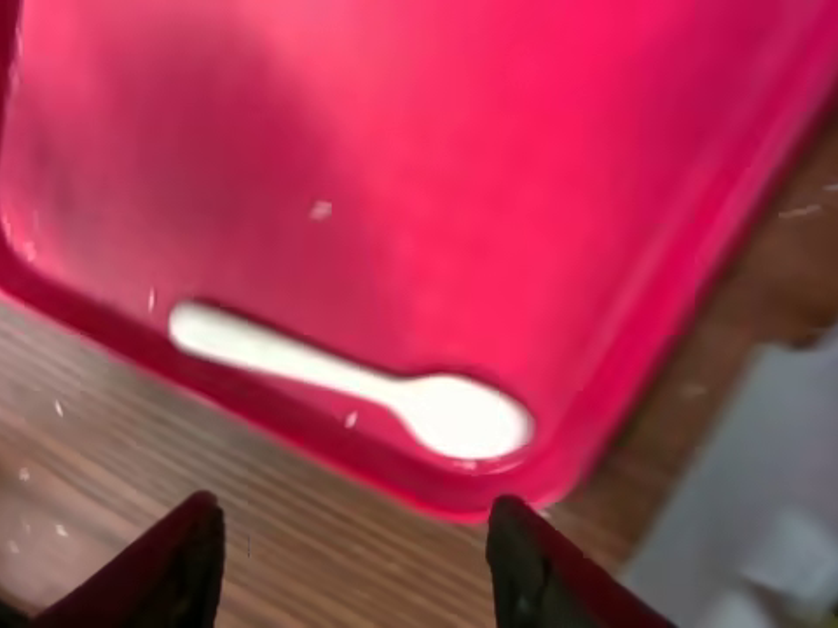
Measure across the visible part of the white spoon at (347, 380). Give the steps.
Real span: about 15.9 cm
Edges: (169, 321), (526, 439)
Span in pixels = sqrt((526 - 169)^2 + (439 - 321)^2) = 376 px
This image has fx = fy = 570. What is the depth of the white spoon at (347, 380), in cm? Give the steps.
Distance from the camera = focal length * real span / span in pixels = 570 * 15.9 / 376 = 24.1 cm
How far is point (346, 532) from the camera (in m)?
0.267
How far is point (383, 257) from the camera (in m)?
0.225
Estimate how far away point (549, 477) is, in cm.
22.1
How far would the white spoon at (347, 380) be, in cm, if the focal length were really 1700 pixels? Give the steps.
Distance from the camera = focal length * real span / span in pixels = 1700 * 15.9 / 376 = 71.9 cm
